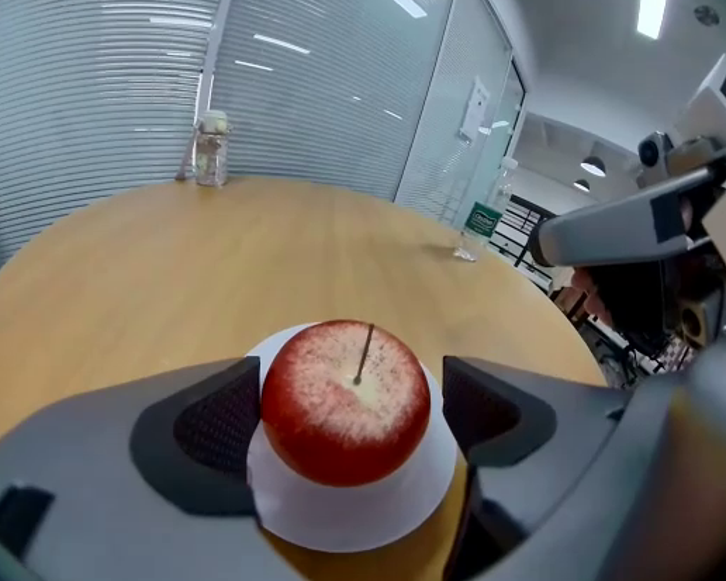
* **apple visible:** yes
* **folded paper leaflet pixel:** not found
